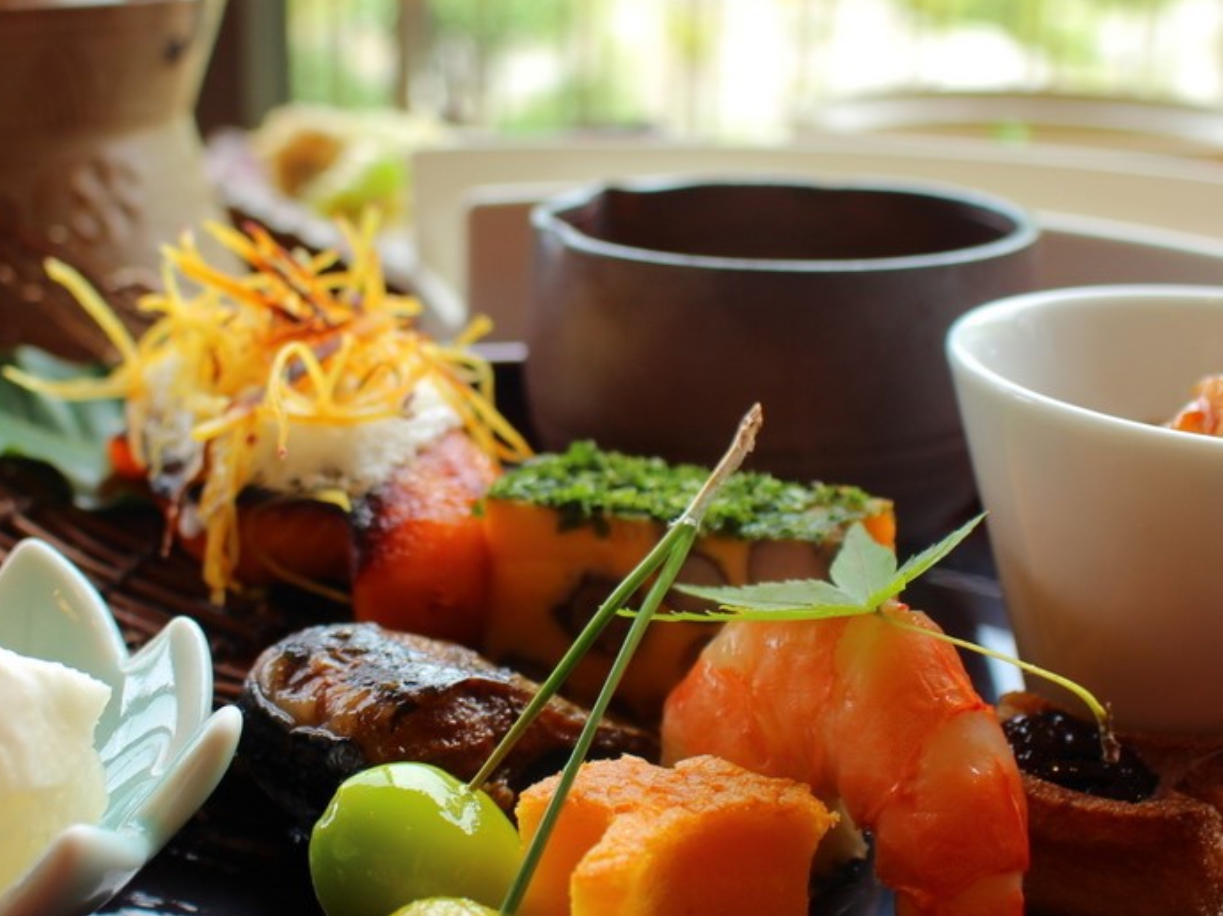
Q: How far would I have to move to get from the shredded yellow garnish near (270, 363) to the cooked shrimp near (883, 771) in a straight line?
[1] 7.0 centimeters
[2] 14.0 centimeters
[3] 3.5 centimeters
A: 2
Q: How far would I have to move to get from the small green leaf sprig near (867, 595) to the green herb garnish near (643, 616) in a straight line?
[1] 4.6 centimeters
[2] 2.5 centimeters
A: 2
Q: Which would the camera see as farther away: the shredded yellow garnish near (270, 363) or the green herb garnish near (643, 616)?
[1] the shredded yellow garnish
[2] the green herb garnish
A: 1
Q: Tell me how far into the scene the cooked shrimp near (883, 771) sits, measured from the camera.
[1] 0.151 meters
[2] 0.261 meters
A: 2
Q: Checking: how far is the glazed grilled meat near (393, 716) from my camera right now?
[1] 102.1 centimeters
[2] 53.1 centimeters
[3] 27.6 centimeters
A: 3
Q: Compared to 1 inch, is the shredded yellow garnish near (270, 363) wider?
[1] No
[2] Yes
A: 2
